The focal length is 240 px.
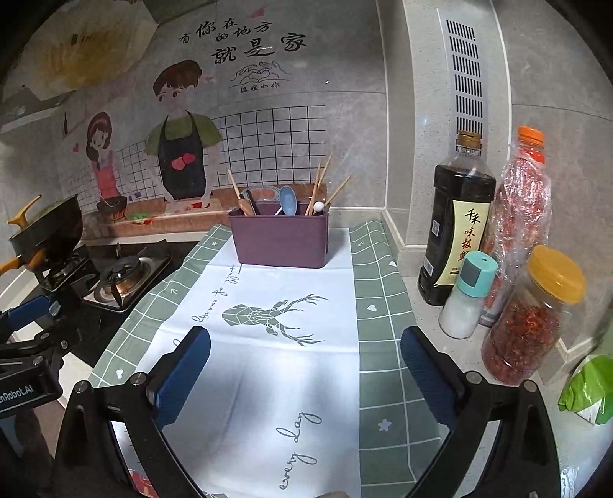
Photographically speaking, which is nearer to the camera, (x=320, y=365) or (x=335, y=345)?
(x=320, y=365)

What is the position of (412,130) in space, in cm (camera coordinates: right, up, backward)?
(16.9, 20.3, -30.3)

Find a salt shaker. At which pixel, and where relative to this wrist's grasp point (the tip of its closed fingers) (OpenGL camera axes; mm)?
(465,297), offset (203, -11, -120)

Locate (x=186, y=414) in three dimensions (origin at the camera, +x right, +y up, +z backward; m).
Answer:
(-0.137, -0.178, -0.203)

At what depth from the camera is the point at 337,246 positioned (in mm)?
515

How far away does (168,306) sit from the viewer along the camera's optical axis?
1.166ft

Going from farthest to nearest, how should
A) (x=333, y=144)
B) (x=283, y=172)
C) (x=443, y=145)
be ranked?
(x=283, y=172)
(x=333, y=144)
(x=443, y=145)

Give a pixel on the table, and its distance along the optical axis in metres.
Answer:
(429, 329), 0.300 metres

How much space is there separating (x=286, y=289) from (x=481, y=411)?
1.196ft

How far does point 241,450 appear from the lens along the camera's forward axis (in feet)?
0.569

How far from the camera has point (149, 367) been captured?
0.250 meters

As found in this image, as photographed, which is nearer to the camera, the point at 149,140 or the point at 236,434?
the point at 236,434

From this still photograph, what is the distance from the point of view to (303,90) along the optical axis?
435 mm

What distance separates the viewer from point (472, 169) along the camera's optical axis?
234 mm

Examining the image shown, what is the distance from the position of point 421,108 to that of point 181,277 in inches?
20.37

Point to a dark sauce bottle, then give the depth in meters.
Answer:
[456,226], 0.264 meters

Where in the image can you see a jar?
[533,318]

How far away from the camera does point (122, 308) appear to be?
0.344 meters

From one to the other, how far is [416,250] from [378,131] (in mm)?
289

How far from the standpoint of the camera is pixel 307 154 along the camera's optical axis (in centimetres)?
51.7
